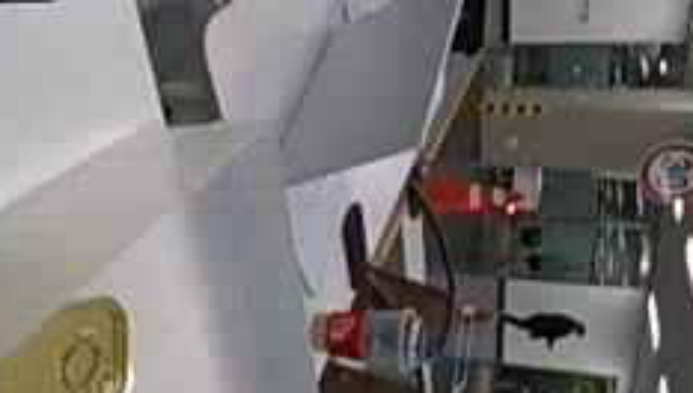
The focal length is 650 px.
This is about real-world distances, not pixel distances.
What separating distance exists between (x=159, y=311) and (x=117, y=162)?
4.91 inches

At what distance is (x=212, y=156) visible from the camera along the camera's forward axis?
13.29 inches

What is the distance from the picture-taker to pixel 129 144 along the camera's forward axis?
377mm

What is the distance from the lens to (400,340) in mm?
936

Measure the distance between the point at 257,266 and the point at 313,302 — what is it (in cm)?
57.9

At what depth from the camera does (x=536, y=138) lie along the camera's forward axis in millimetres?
8099

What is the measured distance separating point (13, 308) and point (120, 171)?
0.124 meters

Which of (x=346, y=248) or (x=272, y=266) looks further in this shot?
(x=346, y=248)

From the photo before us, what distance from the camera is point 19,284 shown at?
23.8cm

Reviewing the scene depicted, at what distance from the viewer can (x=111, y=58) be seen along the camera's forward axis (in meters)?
0.382

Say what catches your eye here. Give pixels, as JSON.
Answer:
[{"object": "can", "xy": [31, 385]}]

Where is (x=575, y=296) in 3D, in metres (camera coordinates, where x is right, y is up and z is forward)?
(3.628, -1.583, 10.009)

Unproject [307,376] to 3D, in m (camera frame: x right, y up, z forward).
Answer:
(-0.028, -0.134, 0.473)

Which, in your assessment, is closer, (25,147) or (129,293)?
(25,147)

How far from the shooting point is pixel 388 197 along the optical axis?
1362 mm

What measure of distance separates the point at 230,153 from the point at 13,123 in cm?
10.4

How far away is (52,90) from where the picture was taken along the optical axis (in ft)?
1.110

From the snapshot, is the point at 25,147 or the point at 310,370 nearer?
the point at 25,147
